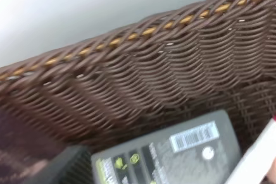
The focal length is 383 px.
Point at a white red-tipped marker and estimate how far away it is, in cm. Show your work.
Position in the image: (252, 165)
Edges: (240, 161), (263, 177)
Size in the image = √((263 − 240)² + (177 − 161)²) = 28 px
True size ≈ 1.7 cm
Distance = focal length × true size / size in the image = 383 × 1.7 / 28 = 23.3 cm
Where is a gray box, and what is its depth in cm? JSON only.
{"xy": [168, 168], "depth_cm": 25.5}
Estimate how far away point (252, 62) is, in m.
0.282
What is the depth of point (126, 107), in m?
0.287
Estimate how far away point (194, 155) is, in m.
0.255
